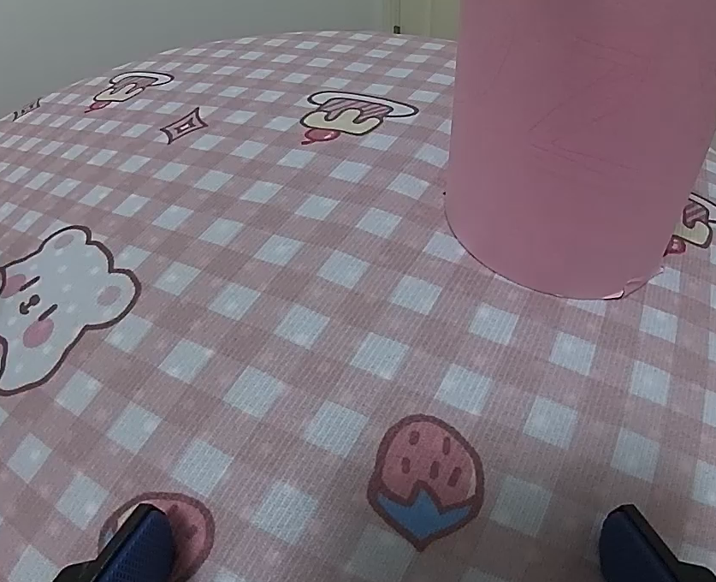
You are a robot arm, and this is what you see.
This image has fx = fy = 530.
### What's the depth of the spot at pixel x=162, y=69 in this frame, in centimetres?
Around 29.6cm.

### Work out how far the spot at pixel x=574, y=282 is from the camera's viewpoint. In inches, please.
Around 5.8in.

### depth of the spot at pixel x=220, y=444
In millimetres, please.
Around 122mm.

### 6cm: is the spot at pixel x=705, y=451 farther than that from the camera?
Yep.

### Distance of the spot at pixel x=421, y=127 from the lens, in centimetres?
Around 22.0cm.

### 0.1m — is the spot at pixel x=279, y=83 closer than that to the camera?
Nope.

